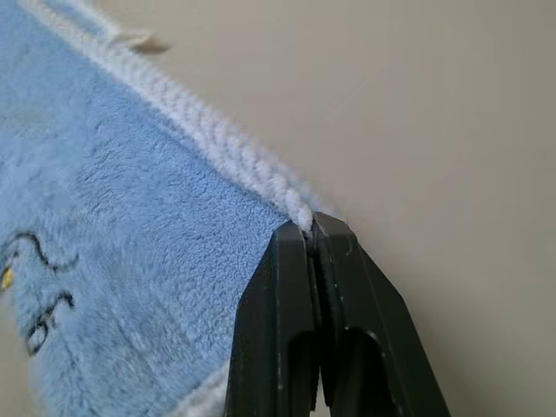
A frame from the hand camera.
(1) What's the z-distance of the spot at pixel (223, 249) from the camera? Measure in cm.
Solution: roughly 10.3 centimetres
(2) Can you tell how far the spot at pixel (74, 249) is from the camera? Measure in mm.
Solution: roughly 111 millimetres
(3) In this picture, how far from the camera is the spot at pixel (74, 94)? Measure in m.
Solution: roughly 0.142 metres
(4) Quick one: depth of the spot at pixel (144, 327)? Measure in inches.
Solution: roughly 3.7 inches
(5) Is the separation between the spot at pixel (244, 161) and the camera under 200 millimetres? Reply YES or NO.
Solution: YES
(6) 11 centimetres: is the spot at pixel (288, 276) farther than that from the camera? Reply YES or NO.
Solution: NO
